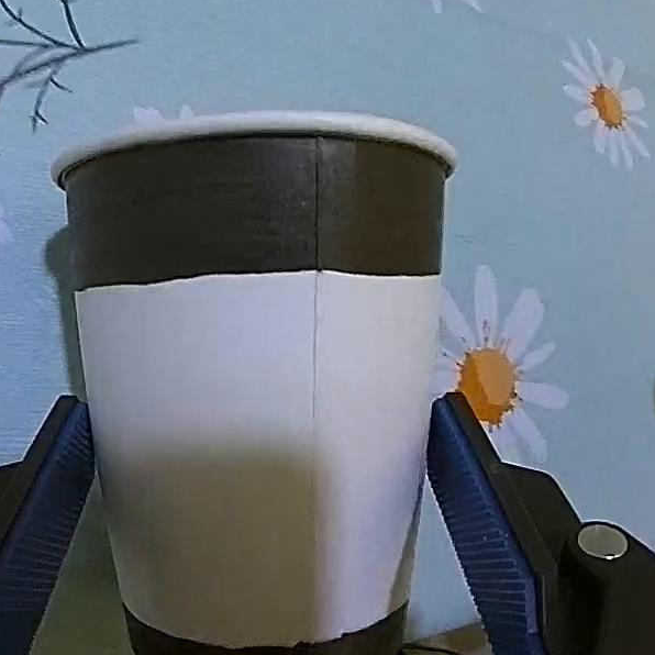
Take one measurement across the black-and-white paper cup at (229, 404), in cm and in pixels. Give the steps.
Real size ≈ 5.5 cm
Edges: (89, 404), (429, 404)
Size in pixels = 429 - 89 = 340 px
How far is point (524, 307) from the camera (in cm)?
20.1
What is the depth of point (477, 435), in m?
0.102
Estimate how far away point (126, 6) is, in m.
0.170
